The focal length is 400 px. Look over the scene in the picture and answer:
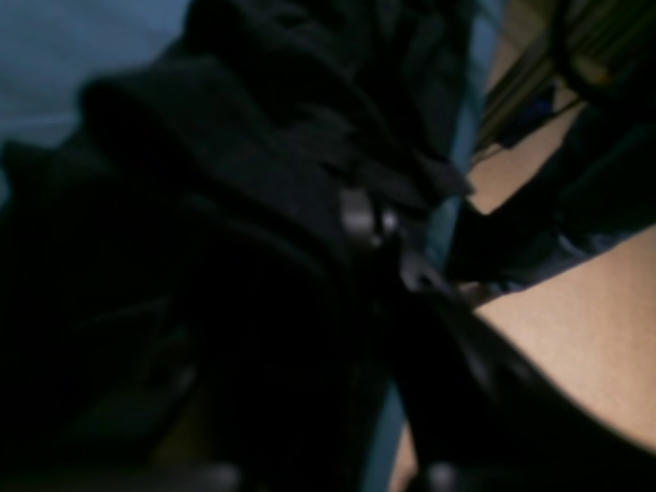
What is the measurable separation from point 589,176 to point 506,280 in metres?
0.380

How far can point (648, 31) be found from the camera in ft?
1.926

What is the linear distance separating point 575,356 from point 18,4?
1.373 meters

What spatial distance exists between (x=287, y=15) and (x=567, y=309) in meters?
1.279

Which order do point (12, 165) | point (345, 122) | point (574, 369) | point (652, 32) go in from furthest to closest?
point (574, 369) → point (652, 32) → point (345, 122) → point (12, 165)

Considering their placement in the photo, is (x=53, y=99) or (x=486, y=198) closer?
(x=53, y=99)

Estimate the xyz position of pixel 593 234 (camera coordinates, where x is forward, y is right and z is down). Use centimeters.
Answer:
(77.7, 52.8, -2.4)

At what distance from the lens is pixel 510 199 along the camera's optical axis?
40.05 inches

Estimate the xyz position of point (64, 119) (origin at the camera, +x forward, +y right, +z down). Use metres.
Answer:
(0.211, -0.134, -0.065)

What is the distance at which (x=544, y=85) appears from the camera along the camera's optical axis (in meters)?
0.711

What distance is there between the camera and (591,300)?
127.0 cm

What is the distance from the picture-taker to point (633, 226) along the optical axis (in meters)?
0.728

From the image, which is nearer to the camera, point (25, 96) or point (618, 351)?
point (25, 96)

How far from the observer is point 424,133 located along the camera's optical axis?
25.9 centimetres

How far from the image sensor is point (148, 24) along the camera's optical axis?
0.825ft

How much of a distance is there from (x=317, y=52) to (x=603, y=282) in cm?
145.9

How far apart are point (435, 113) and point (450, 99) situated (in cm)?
2.7

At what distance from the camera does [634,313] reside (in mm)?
1307

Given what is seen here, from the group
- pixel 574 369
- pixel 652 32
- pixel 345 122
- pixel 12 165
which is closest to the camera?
pixel 12 165

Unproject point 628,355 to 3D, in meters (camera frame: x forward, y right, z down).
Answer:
(1.223, 0.953, 0.345)

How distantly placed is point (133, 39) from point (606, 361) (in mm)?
1431

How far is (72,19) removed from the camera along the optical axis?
9.28 inches

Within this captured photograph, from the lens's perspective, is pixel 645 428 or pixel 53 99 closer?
pixel 53 99
